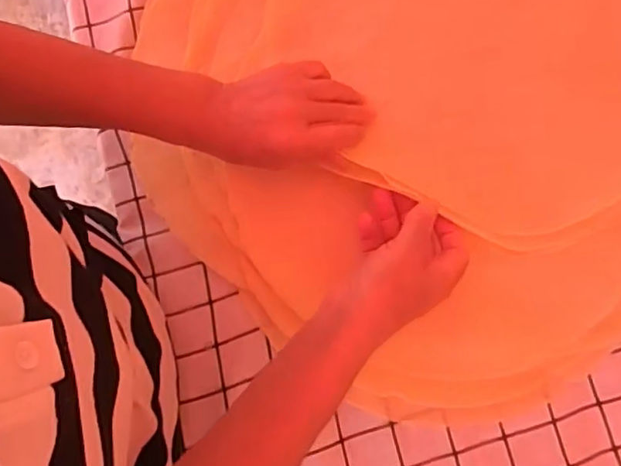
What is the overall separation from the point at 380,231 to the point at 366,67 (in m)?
0.148

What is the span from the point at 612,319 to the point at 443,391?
0.150 meters

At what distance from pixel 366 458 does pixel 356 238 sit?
0.171m

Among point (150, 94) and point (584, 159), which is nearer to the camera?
point (150, 94)

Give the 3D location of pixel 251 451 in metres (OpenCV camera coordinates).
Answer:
(-0.034, 0.123, 0.353)

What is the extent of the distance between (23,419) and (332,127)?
0.942ft

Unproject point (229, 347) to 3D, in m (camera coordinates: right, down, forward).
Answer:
(-0.065, 0.090, 0.483)

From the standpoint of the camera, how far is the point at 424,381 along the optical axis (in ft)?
1.516

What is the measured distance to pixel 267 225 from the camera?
1.523 ft

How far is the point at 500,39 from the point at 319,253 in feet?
0.810

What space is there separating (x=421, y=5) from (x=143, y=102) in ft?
0.826

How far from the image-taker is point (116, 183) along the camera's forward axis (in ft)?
1.656

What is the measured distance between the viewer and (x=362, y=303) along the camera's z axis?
0.371 metres

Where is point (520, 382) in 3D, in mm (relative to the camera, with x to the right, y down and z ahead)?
(164, 115, 478)

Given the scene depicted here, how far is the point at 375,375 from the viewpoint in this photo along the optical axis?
0.464 meters

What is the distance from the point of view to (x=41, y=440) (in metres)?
0.227

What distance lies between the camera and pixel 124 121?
42.8 cm

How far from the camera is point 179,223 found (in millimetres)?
492

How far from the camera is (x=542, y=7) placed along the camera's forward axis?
50.3cm
